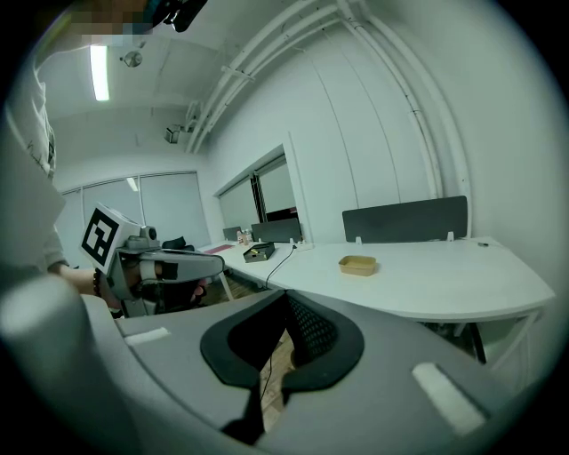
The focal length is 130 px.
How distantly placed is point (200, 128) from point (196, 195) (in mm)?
1363

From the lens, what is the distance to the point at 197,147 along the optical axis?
234.4 cm

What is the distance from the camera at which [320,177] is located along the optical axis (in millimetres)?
1092

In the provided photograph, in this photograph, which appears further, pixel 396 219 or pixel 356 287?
pixel 396 219

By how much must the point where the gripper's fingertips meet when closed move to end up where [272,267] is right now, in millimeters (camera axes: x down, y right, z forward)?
(226, -77, 745)

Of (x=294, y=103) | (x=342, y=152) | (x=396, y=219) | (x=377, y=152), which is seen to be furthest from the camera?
(x=294, y=103)

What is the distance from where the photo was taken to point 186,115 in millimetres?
1794

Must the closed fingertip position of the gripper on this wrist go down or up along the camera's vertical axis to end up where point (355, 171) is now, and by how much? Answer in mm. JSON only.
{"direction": "up", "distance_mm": 451}

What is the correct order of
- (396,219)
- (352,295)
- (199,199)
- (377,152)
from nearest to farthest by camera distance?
(352,295) < (396,219) < (377,152) < (199,199)

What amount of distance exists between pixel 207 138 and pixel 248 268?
3293 millimetres

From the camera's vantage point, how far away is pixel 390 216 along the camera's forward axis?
0.701m

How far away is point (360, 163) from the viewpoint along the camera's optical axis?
0.857 meters

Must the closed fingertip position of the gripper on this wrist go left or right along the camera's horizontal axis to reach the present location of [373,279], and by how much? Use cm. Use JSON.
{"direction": "right", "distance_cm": 37.8}

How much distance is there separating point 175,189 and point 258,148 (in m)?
1.999

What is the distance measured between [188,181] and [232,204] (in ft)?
3.750

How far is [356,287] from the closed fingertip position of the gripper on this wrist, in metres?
0.510

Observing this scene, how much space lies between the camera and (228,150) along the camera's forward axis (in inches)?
78.51

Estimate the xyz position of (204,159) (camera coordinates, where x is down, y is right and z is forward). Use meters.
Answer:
(-1.519, -1.873, 2.642)

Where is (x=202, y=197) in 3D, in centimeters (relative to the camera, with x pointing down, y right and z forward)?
(-59.6, -179.2, 260.3)

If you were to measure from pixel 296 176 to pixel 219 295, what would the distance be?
2.115 metres

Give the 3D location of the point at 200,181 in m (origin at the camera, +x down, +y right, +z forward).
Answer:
(-0.957, -1.860, 2.587)

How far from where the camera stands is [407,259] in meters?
0.514

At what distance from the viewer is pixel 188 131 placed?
206.0 centimetres

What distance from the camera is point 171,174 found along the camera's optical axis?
213.9 cm

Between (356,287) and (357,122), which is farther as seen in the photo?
(357,122)

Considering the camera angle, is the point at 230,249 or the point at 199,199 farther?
the point at 199,199

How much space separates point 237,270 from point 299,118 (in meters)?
1.470
